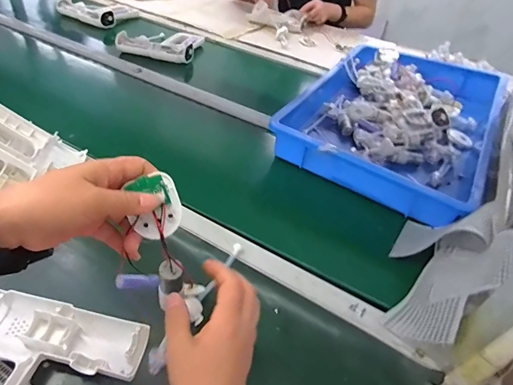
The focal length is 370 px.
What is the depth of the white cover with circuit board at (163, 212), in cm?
33.7
